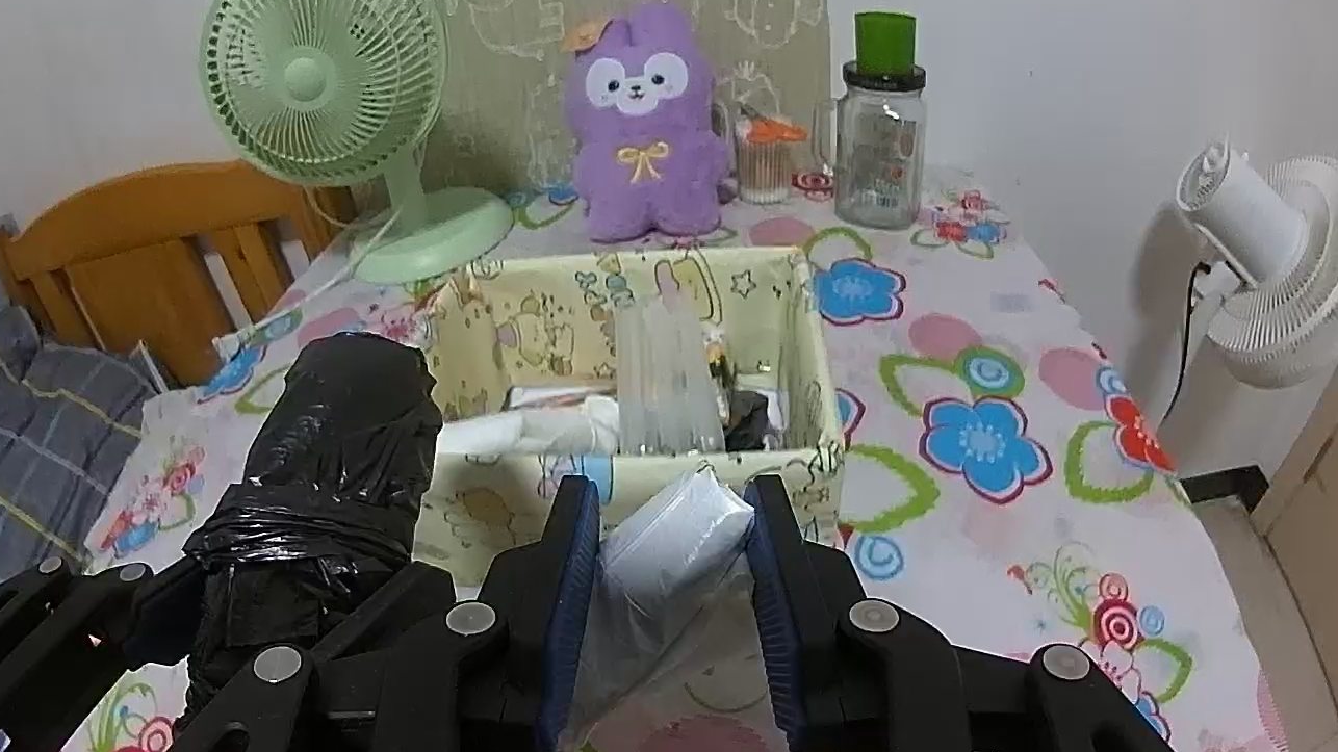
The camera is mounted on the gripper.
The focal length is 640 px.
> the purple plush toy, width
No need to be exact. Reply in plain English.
5 inches, roughly.
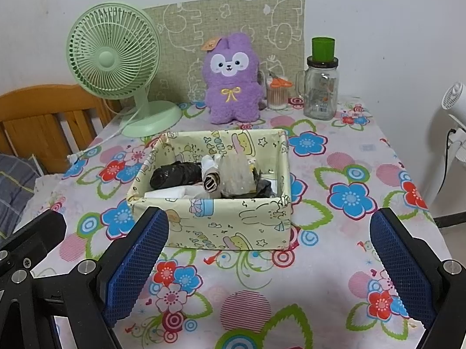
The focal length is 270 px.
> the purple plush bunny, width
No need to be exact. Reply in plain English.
5 inches, roughly.
